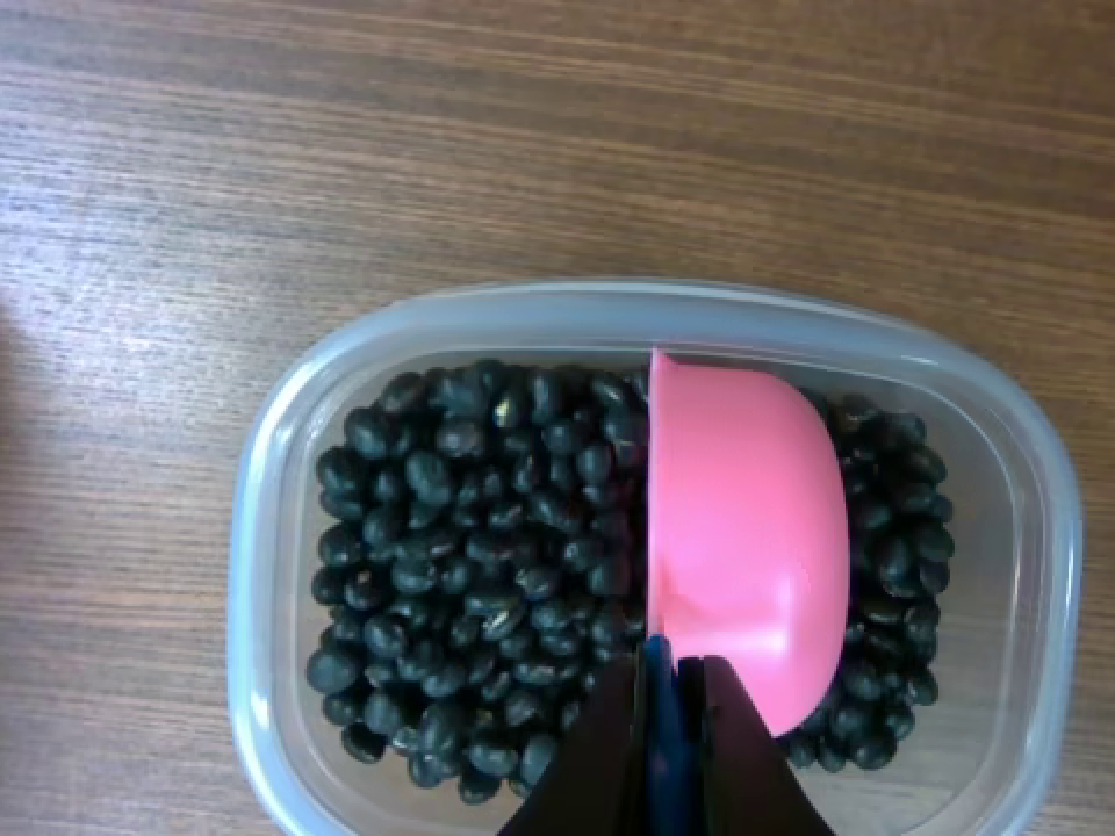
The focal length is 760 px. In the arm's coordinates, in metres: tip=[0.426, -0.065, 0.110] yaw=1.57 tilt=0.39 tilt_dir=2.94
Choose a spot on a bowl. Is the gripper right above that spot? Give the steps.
Bowl: pixel (767, 323)
Going straight down, the gripper lands at: (669, 692)
Error right in the image: about 0.022 m
Error up in the image: about 0.049 m
Image right, in the arm's axes = (cos(yaw), sin(yaw)) = (cos(1.57), sin(1.57)) = (0.001, 1.000)
Image up, in the arm's axes = (-sin(yaw), cos(yaw)) = (-1.000, 0.001)
Move = error right * image right + error up * image up = 0.022 * (0.001, 1.000) + 0.049 * (-1.000, 0.001) = (-0.049, 0.022) m
Target = tip + move = (0.426, -0.065) + (-0.049, 0.022) = (0.377, -0.043) m
Distance to move = sqrt((-0.049)^2 + 0.022^2) = 0.054 m
Lined up (within 0.02 m)? 0.054 >= 0.02, so no
